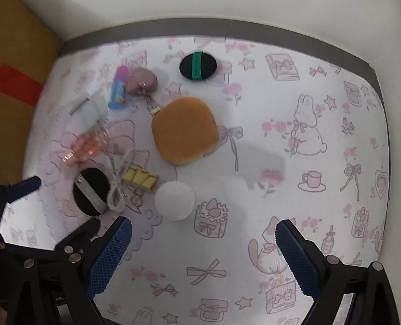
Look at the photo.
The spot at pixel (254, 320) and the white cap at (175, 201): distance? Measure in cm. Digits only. 16.5
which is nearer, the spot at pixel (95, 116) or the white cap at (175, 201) white cap at (175, 201)
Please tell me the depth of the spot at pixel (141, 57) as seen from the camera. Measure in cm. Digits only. 19.0
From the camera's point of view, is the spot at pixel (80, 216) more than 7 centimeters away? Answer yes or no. Yes.
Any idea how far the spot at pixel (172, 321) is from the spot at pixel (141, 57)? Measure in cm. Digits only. 31.4
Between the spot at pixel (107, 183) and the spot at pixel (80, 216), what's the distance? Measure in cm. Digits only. 6.0
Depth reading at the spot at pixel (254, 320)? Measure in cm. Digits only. 14.3
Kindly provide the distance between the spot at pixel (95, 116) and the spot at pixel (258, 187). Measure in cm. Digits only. 19.2
